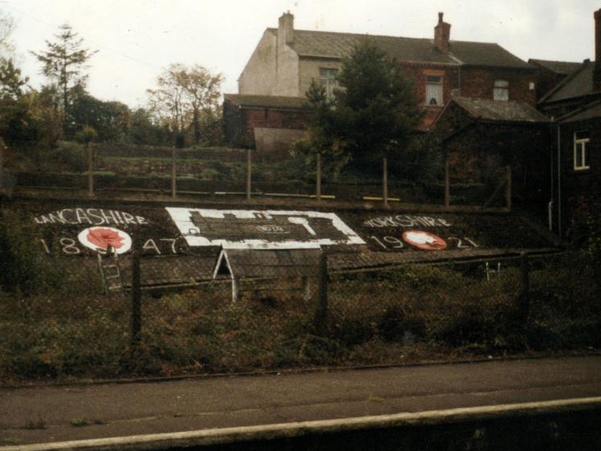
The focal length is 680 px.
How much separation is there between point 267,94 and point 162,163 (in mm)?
19258

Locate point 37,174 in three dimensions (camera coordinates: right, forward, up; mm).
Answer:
(-8843, 22532, 1715)

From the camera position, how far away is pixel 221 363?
9.45 meters

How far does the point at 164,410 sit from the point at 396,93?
1086 inches

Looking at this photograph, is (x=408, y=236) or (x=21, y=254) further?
(x=408, y=236)

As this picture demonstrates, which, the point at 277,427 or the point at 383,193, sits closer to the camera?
the point at 277,427

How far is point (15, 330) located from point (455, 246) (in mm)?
16934

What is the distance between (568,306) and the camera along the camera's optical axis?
511 inches

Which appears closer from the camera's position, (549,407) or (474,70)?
(549,407)

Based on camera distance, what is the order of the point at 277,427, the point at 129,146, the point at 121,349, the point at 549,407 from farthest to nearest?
the point at 129,146, the point at 121,349, the point at 549,407, the point at 277,427

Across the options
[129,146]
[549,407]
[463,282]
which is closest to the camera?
[549,407]

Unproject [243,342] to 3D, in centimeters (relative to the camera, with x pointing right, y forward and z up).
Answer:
(-86, 1019, -177)

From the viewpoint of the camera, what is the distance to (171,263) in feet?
59.6

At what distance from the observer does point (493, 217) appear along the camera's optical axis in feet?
91.7

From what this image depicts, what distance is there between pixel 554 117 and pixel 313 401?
1120 inches

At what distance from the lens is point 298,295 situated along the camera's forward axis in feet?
39.8

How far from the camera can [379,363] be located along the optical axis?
33.4ft

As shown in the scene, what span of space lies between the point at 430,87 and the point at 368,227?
81.3 ft

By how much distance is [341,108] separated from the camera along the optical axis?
3182 centimetres

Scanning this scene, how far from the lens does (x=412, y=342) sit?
439 inches

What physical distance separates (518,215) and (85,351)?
2295cm

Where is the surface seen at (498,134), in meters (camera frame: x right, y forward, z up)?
(8.99, 31.12, 4.10)

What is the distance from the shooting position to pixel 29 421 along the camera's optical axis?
6382 mm
